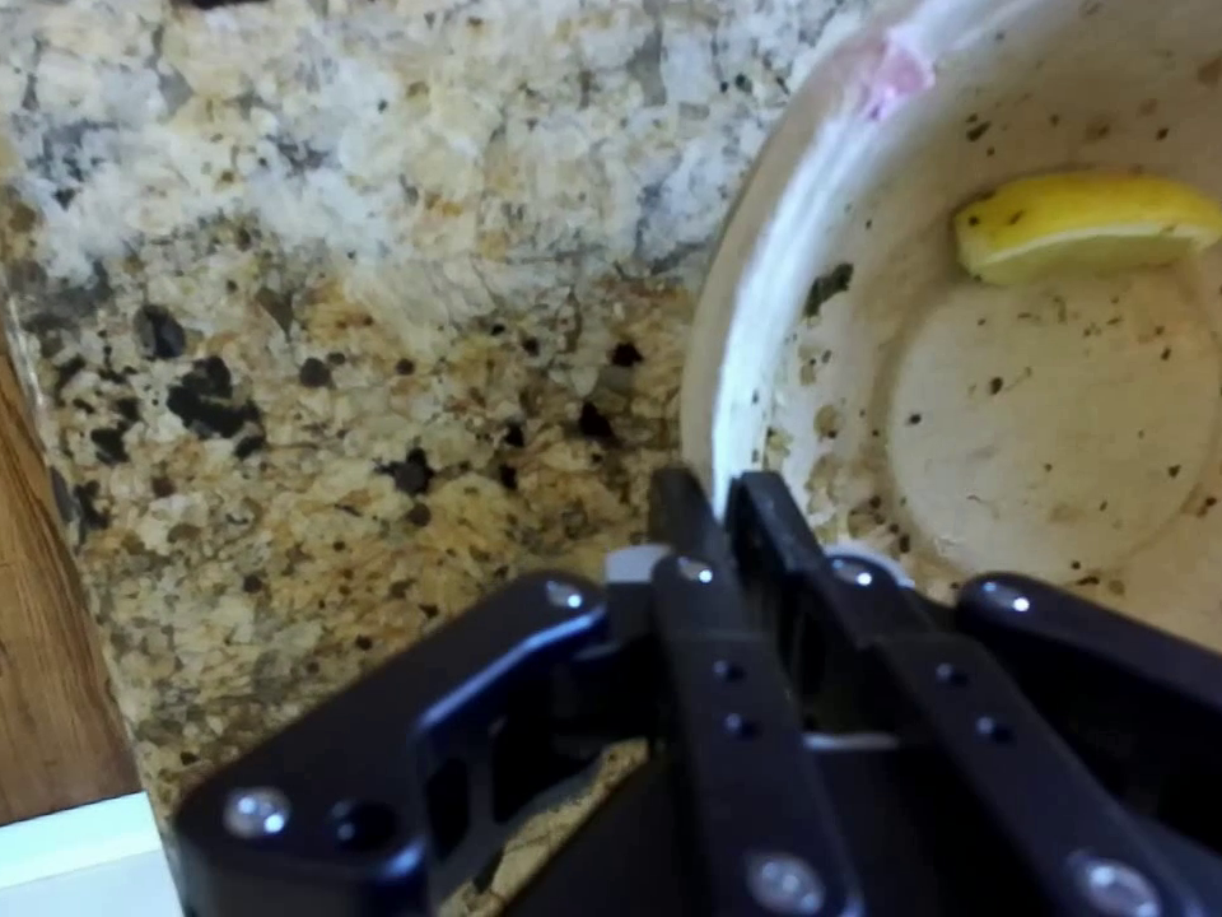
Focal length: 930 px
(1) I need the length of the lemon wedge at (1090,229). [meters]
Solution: Looks like 0.056 m.
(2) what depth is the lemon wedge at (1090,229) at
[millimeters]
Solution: About 194 mm from the camera.
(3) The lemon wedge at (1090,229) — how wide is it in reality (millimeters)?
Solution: Something like 22 mm.
